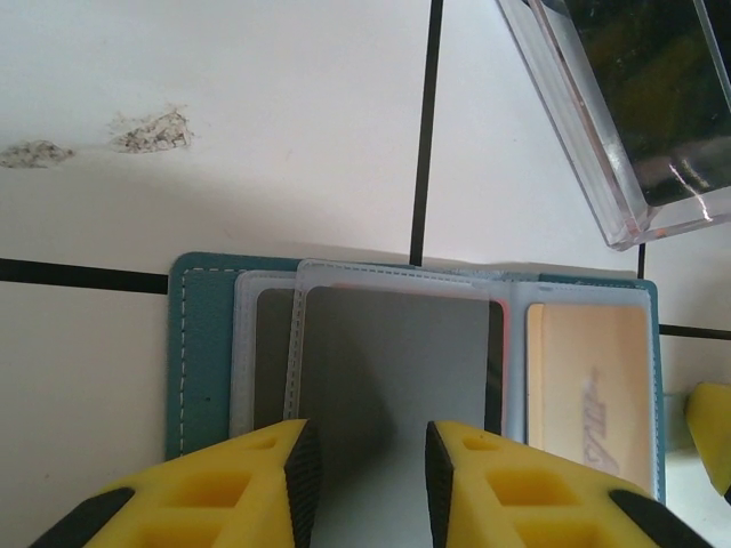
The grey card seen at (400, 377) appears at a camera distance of 0.11 metres.
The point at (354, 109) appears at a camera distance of 0.11 metres.
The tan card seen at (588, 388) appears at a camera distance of 0.13 metres.
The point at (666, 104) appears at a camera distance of 0.13 metres.
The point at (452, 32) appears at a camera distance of 0.13 metres.
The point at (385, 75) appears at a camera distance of 0.12 metres.
